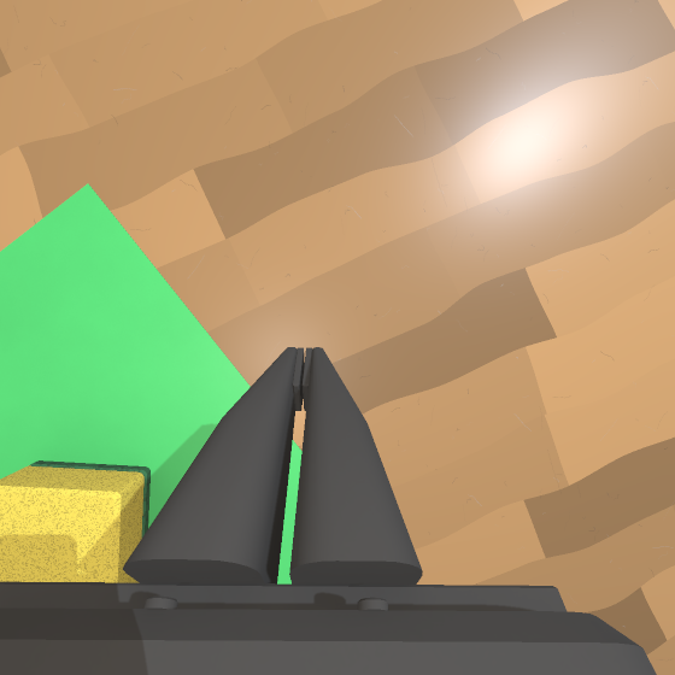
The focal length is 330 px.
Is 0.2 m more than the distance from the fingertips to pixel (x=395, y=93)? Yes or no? yes
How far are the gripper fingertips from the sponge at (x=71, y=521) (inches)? 5.9 in
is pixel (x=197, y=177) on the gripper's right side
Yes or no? no
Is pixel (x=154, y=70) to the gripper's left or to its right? left
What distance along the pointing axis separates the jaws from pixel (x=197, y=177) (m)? 0.113 m
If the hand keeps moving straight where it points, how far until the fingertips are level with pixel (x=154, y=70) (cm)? 14.7 cm
